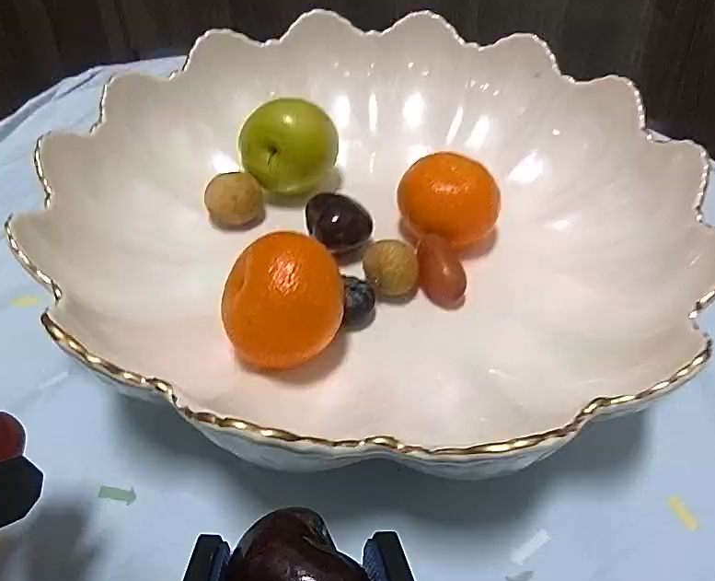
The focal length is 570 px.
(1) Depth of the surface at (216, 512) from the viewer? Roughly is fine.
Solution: 173 mm
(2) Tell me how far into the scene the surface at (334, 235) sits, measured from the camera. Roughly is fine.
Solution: 239 mm
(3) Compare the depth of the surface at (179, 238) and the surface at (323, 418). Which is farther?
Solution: the surface at (179, 238)
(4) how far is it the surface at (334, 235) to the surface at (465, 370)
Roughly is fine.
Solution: 78 mm
